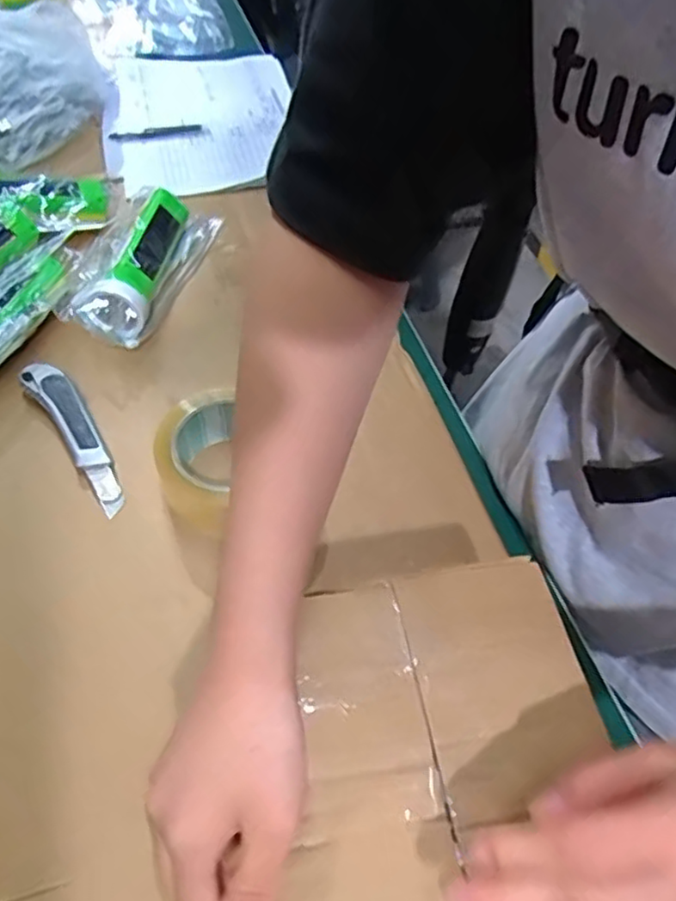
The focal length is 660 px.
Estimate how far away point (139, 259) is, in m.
0.61
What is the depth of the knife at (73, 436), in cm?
54.3
